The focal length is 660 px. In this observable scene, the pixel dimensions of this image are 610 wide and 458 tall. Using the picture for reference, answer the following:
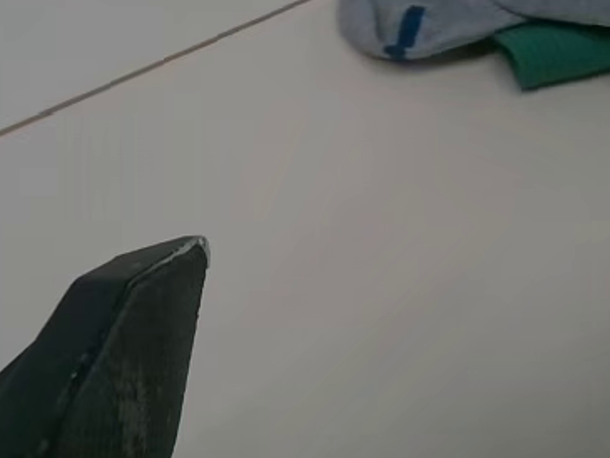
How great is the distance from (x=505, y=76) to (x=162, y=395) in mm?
205

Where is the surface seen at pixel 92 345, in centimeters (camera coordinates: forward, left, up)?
(6.7, 2.0, -1.1)

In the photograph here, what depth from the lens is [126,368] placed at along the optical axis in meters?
0.073

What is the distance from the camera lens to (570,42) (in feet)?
0.755

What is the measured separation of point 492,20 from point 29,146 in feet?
0.620

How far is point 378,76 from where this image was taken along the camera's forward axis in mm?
263

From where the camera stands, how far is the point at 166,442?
8.6 centimetres

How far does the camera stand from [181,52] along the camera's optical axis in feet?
0.991

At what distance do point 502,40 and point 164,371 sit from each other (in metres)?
0.200

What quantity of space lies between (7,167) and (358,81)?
0.457 feet

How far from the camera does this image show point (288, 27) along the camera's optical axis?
0.979 ft

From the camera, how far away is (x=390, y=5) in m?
0.280

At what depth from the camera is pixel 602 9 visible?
0.219 metres

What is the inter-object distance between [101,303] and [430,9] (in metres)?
0.233

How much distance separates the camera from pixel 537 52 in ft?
0.758

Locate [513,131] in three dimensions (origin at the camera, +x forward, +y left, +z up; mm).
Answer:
(229, -75, 35)

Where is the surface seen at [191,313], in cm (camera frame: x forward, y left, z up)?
(9.9, 1.6, -1.2)
